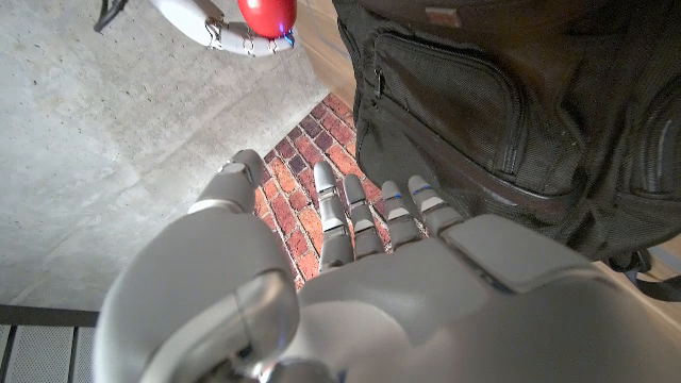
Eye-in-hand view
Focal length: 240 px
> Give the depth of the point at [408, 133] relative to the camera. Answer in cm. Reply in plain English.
Its depth is about 30.2cm.
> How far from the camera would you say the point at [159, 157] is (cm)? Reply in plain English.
93.8cm.
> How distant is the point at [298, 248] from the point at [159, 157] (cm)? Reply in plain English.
I get 67.7cm.
